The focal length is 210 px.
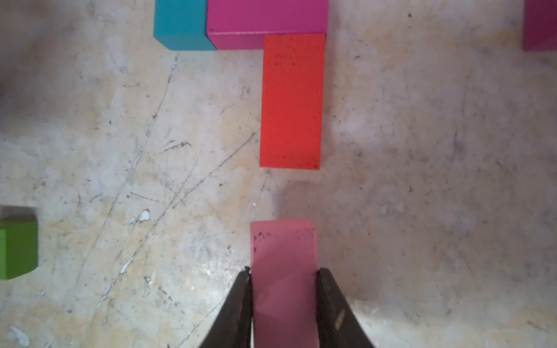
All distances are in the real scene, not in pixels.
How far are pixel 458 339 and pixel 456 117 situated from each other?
4.12 inches

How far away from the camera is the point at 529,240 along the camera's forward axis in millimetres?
102

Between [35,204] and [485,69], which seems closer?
[485,69]

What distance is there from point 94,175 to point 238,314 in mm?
127

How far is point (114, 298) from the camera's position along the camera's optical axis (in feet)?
0.44

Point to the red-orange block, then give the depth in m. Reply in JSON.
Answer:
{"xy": [290, 102], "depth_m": 0.101}

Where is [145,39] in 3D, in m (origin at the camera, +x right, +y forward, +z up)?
(-0.080, 0.127, 0.076)

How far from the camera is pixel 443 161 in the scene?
10.6 centimetres

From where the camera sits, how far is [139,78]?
0.421ft

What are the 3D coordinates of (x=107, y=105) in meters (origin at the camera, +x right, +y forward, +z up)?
(-0.105, 0.132, 0.040)

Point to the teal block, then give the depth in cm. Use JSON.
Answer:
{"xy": [181, 16], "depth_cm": 10.8}

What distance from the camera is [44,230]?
0.14 metres

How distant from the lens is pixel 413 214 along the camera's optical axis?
0.11 metres

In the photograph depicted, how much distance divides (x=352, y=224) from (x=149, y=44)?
0.15 metres

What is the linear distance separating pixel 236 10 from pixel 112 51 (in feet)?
0.28

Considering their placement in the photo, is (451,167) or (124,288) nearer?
(451,167)

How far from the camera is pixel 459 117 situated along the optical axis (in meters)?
0.10

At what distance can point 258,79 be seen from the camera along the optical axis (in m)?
0.12
